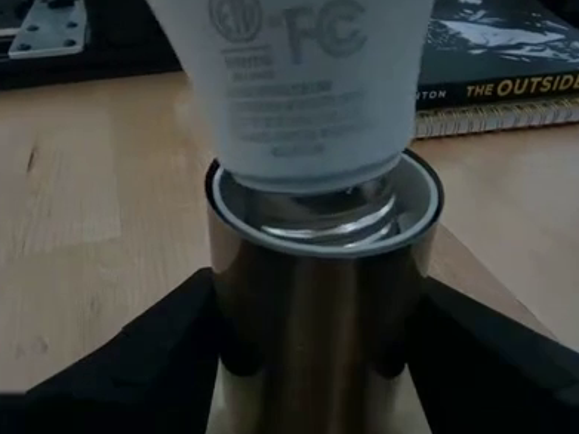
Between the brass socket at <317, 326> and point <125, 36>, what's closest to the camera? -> Between the brass socket at <317, 326> and point <125, 36>, the one more in the foreground is the brass socket at <317, 326>.
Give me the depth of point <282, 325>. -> In this image, the depth of point <282, 325> is roughly 7.9 centimeters.
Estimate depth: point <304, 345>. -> Seen from the camera, point <304, 345> lies at a depth of 8.1 centimeters.
